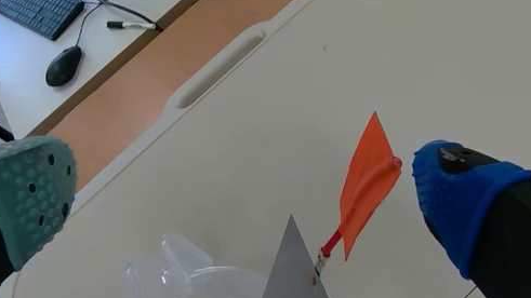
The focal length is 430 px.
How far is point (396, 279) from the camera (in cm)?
24.3
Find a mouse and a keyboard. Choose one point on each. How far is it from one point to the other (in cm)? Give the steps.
Mouse: at (63, 67), depth ≈ 86.4 cm
Keyboard: at (43, 10), depth ≈ 105.0 cm
Difference in the image plane ≈ 23.2 cm
Depth difference = 105.0 - 86.4 = 18.6 cm
Distance = sqrt(difference in the image plane^2 + depth difference^2) = sqrt(23.2^2 + 18.6^2) = 29.7 cm
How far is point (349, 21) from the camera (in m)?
0.361
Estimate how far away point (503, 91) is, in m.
0.278
